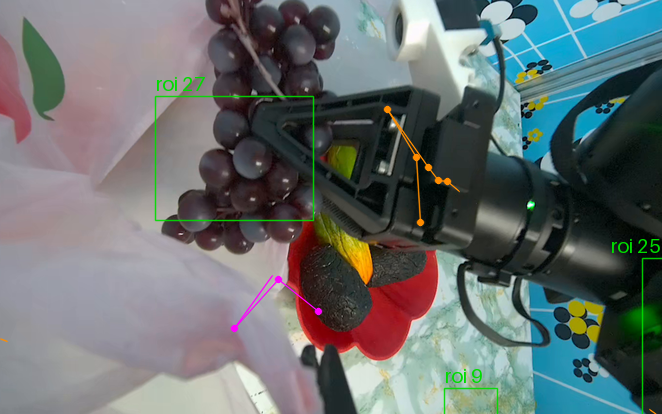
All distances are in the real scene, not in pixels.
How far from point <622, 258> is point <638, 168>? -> 4.5 centimetres
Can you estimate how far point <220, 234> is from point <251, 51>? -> 8.9 centimetres
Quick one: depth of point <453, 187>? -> 13.0 centimetres
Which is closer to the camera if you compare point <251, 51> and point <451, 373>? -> point <251, 51>
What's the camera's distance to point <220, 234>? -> 17.5 centimetres
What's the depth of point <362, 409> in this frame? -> 39.7 centimetres
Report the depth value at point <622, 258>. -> 16.5 centimetres
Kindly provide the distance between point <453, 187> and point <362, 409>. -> 34.7 centimetres
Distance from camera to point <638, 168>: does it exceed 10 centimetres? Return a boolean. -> true
